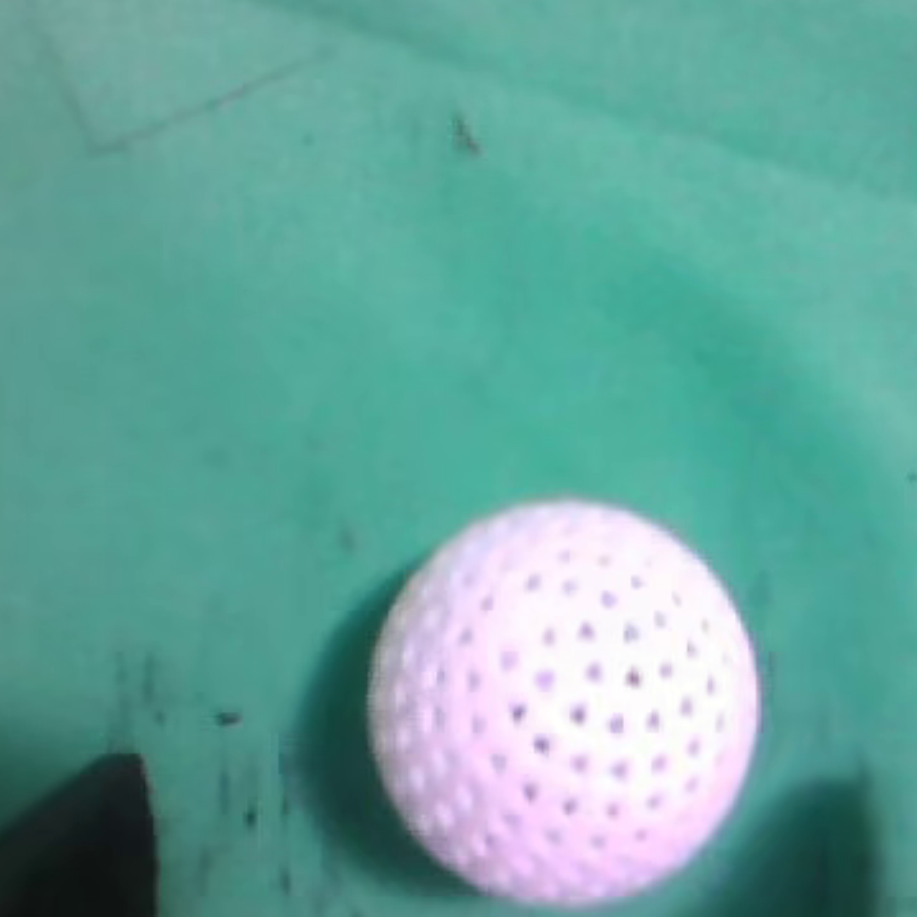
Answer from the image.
### Planning a pinch grasp: is the ball at pixel (563, 701) narrower than the 7 cm finger gap? Answer yes or no.
Yes

